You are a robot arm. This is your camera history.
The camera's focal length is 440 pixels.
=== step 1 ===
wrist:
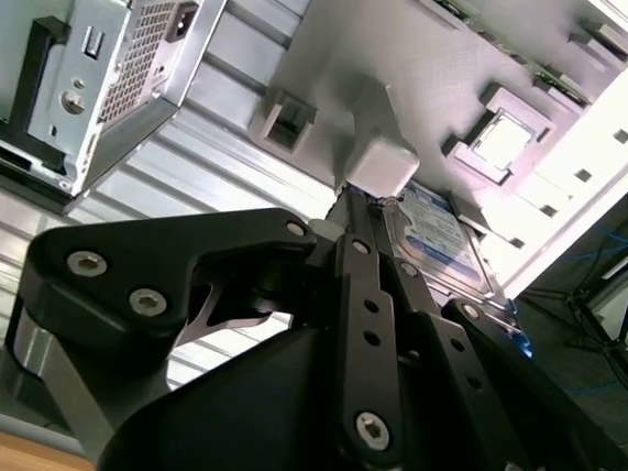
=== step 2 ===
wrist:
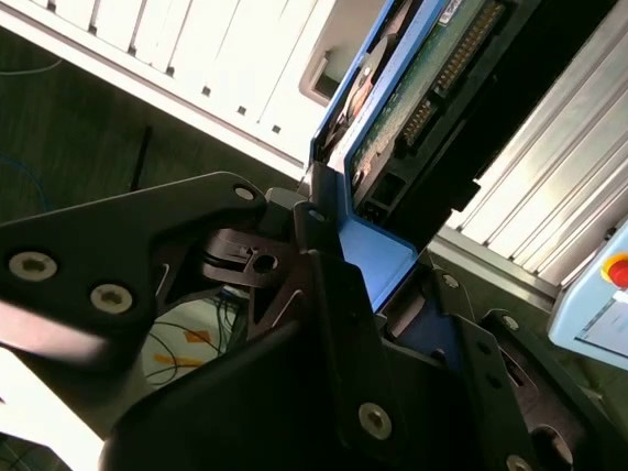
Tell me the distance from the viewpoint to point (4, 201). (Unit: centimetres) 148.3
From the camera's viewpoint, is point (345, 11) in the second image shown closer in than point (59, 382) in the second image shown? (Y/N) N
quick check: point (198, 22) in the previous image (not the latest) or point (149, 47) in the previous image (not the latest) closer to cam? point (149, 47) in the previous image (not the latest)
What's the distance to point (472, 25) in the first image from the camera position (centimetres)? 29.3
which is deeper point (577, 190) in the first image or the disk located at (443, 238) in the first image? point (577, 190) in the first image
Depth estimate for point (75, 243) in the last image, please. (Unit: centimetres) 7.6
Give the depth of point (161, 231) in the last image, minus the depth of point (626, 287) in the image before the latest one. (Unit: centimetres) -113.8
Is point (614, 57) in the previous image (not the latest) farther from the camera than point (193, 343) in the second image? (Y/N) N
